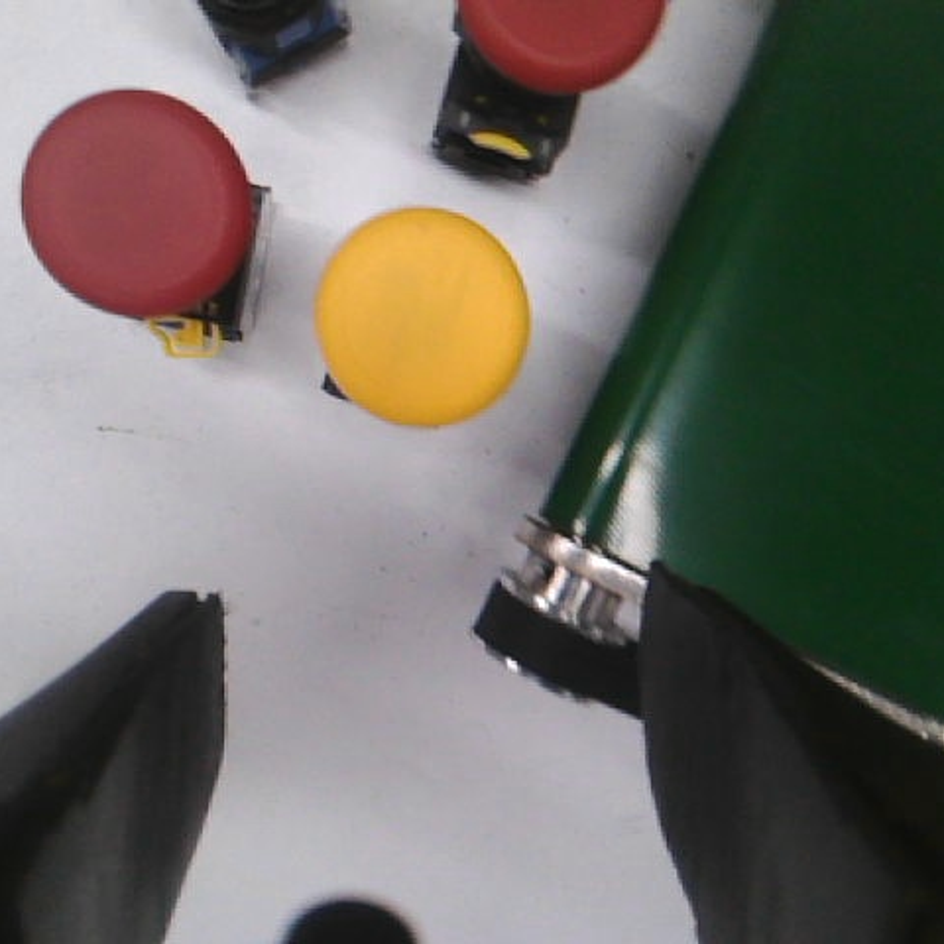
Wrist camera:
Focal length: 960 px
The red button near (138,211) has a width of 3.8 cm.
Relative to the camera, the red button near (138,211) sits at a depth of 16.4 cm.
